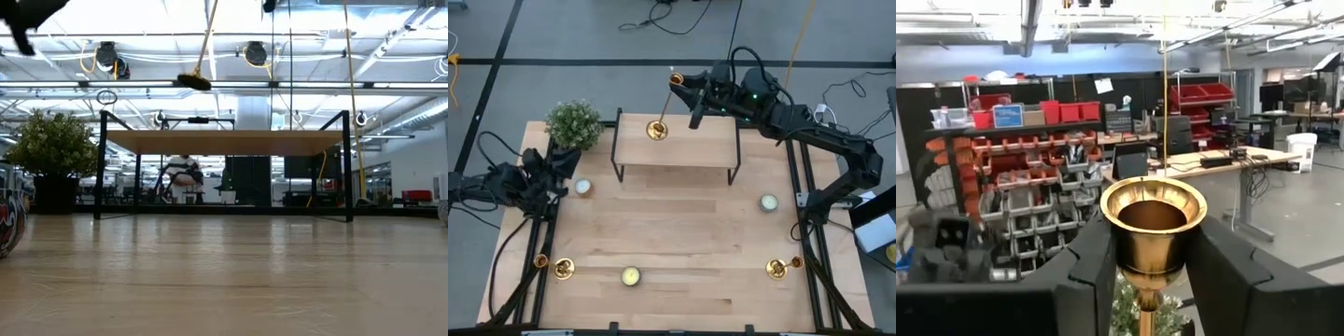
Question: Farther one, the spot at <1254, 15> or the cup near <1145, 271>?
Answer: The spot at <1254, 15>.

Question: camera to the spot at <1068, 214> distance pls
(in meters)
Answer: 2.52 meters.

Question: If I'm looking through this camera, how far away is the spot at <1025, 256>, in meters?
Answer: 2.25 meters.

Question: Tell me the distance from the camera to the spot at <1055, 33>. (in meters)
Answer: 5.28 meters.

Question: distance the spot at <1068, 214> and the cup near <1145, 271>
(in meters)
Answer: 2.50 meters.

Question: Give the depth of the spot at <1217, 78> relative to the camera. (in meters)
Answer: 5.71 meters.

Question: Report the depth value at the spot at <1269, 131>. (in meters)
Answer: 4.92 meters.

